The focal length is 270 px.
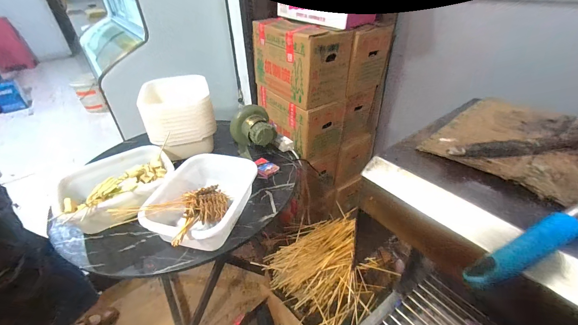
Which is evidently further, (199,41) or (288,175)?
(199,41)

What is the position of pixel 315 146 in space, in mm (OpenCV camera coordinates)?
(123, -74, 1256)

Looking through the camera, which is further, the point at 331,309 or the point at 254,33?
the point at 254,33

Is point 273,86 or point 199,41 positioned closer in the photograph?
point 273,86

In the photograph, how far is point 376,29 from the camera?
1081 millimetres

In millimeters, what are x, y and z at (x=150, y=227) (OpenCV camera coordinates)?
(-332, 157, 640)

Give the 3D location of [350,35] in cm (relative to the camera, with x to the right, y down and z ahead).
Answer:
(23.5, -48.4, 102.0)

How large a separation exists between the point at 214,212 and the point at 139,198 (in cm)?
25.0

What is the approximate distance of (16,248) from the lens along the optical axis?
0.77m

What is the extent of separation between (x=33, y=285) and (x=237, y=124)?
2.565 ft

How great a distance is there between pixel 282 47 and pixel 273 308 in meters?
0.98

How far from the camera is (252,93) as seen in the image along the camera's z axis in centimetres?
149.6

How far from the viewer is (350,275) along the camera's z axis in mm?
1019

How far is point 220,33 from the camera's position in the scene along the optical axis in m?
1.67

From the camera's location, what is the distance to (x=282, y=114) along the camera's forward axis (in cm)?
122.9

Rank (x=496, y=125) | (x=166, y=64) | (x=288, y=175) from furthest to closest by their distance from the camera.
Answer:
(x=166, y=64) > (x=288, y=175) > (x=496, y=125)

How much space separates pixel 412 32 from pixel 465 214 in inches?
47.88

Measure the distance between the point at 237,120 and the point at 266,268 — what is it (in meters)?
0.56

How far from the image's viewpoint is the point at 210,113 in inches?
37.15

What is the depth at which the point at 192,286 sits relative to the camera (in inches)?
52.07

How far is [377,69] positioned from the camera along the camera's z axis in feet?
4.01

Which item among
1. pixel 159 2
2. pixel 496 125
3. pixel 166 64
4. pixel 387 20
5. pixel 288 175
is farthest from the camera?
pixel 166 64

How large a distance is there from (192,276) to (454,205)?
130.2 centimetres
